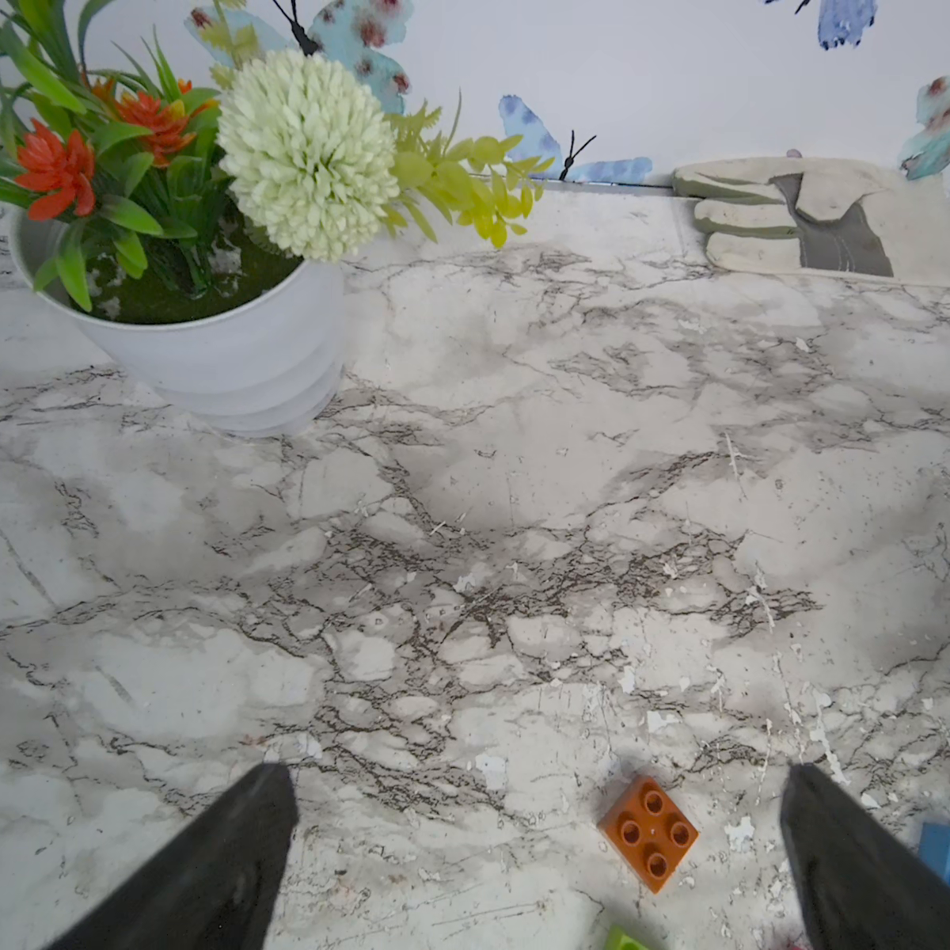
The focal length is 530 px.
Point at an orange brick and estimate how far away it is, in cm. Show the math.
Pixel: (647, 833)
Endpoints: (622, 856), (678, 809)
Size in pixels = √((678 - 622)² + (856 - 809)²) = 73 px
Real size ≈ 3.2 cm
Depth = focal length · real size / size in pixels = 530 · 3.2 / 73 = 23.2 cm
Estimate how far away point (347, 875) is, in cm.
23.9
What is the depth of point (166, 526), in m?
0.29
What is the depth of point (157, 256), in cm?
22.9
